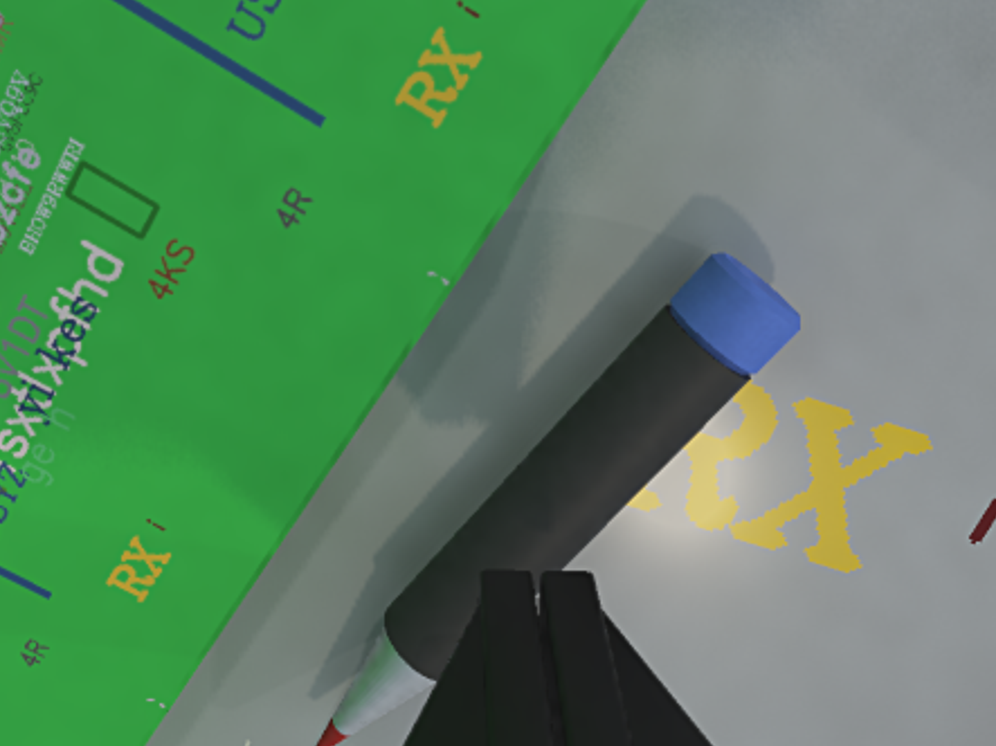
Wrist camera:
* **point 264,661 vertical offset from gripper line, tool frame:** 3.1 centimeters down
* **the marker located at 578,472 forward separation from the gripper tips along the gripper's axis:** 1.4 centimeters
* **the marker located at 578,472 lateral offset from jaws:** 0.6 centimeters right
* **shift to point the jaws at the box located at 86,232:** 4.3 centimeters left and 4.6 centimeters up
* **sideways and up-down end effector shift to point 952,455:** 5.7 centimeters right and 0.8 centimeters up
* **point 264,661 left/right of gripper:** left
* **Gripper-view vertical move to the marker located at 578,472:** up
